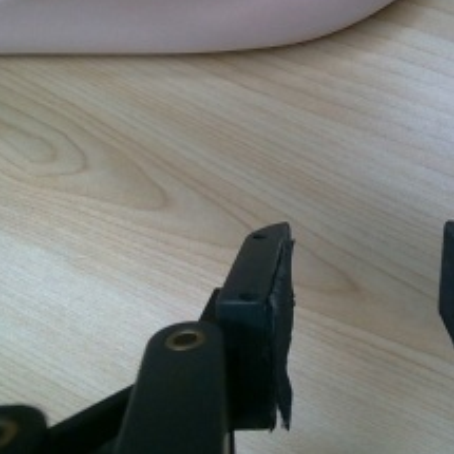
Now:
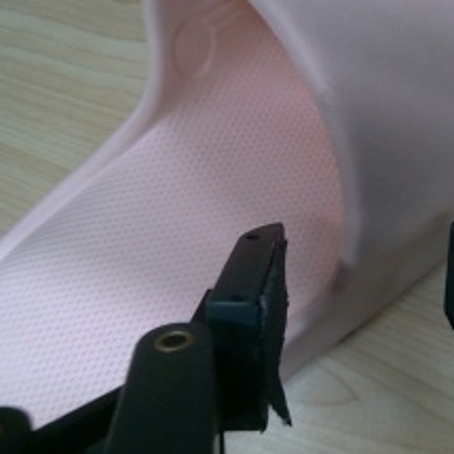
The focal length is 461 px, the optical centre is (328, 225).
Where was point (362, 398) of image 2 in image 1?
hidden
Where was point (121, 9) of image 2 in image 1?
out of view
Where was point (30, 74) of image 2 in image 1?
out of view
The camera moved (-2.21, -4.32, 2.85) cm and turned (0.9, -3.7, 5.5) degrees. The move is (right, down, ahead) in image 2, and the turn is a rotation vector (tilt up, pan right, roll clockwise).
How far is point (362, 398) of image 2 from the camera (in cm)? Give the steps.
Match in image 1: hidden, so can't triangulate
Depth by eye ~ 14.5 cm
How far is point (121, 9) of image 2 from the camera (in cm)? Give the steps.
Match in image 1: out of view, so can't triangulate
Depth by eye ~ 17.9 cm
